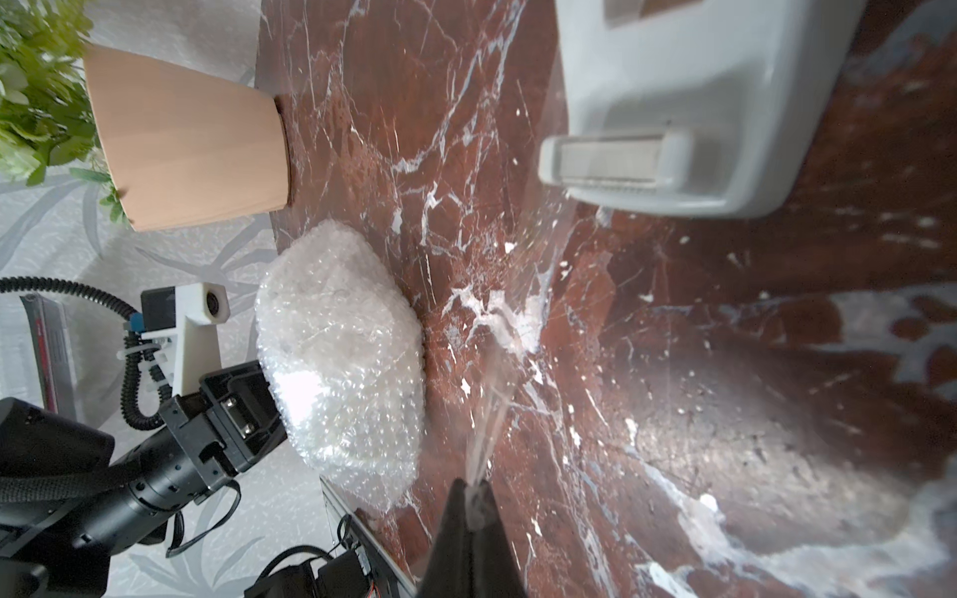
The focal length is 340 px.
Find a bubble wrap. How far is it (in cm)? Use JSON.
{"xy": [340, 331], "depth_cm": 19.2}
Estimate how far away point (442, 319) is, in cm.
22.5
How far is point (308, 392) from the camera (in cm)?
18.6
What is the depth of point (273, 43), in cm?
44.4
